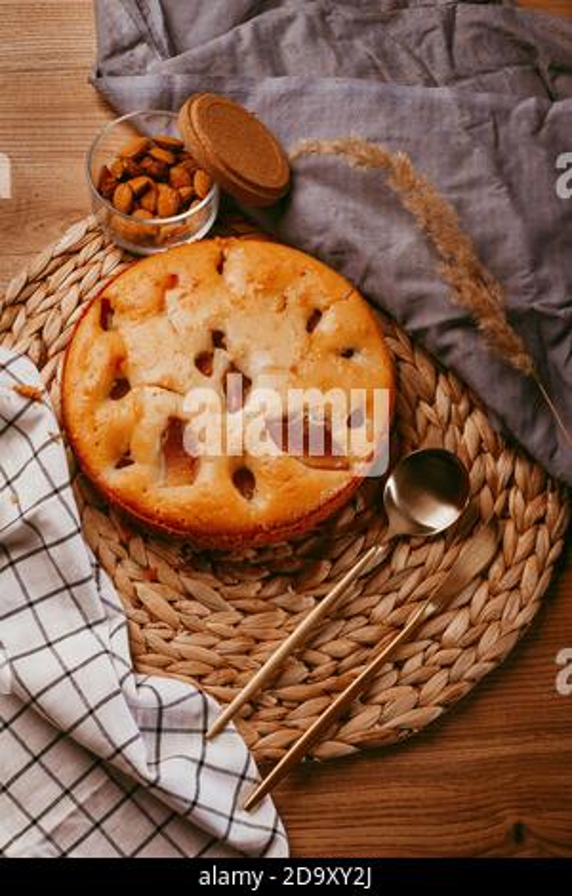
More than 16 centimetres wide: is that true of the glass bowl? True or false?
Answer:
False
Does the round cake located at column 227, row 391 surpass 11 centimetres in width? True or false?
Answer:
True
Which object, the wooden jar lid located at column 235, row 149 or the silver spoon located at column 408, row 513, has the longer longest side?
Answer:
silver spoon
